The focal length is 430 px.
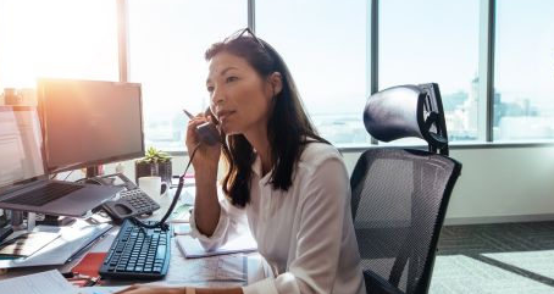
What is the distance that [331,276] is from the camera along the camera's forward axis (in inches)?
34.7

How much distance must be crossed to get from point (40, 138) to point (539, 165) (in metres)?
3.87

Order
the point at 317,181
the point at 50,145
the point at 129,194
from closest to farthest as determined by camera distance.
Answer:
the point at 317,181 < the point at 50,145 < the point at 129,194

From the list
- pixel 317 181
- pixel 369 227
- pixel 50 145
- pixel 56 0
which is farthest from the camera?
pixel 56 0

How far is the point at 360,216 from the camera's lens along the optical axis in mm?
1205

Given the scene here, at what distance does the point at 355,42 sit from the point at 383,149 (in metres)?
2.69

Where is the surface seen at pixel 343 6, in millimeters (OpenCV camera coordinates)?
(567, -1198, 3636)

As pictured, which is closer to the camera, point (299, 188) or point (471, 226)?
point (299, 188)

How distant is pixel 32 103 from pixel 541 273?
9.74ft

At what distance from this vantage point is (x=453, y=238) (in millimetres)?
3381

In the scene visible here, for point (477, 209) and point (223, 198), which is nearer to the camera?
point (223, 198)

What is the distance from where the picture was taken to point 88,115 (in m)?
1.62

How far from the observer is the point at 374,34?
366cm

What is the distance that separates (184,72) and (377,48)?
1643mm

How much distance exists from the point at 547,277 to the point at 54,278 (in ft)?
8.98

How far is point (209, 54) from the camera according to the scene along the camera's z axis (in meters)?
1.11

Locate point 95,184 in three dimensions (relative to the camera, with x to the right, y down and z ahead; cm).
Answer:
(-69, 14, 164)

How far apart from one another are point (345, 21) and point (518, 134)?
6.21ft

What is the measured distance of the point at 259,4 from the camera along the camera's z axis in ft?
11.6

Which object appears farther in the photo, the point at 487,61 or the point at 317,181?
the point at 487,61

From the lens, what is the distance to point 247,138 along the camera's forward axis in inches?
46.8

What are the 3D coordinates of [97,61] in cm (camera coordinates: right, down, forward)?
(-148, -71, 353)

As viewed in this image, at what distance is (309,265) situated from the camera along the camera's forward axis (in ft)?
2.85
